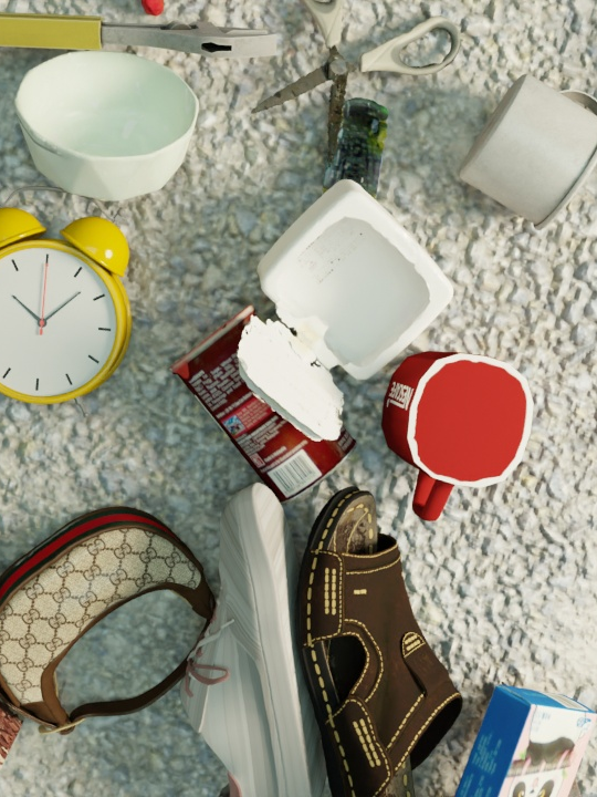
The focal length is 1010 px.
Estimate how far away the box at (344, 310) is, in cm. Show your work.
Endpoints: (402, 226), (257, 397)
Physical size: about 14.4 cm
Size in pixels = sqrt((402 - 257)^2 + (397 - 226)^2) = 224 px
Depth = focal length * physical size / size in pixels = 1010 * 14.4 / 224 = 64.9 cm
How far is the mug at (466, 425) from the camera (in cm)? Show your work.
Endpoints: (433, 351), (433, 521)
Physical size: about 11.5 cm
Size in pixels = 521 - 351 = 170 px
Depth = focal length * physical size / size in pixels = 1010 * 11.5 / 170 = 68.3 cm
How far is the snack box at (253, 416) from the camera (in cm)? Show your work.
Endpoints: (209, 335), (322, 478)
Physical size: about 12.4 cm
Size in pixels = sqrt((322 - 209)^2 + (478 - 335)^2) = 182 px
Depth = focal length * physical size / size in pixels = 1010 * 12.4 / 182 = 68.8 cm
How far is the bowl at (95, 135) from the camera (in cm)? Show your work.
Endpoints: (15, 107), (198, 107)
Physical size: about 12.1 cm
Size in pixels = 198 - 15 = 183 px
Depth = focal length * physical size / size in pixels = 1010 * 12.1 / 183 = 66.8 cm
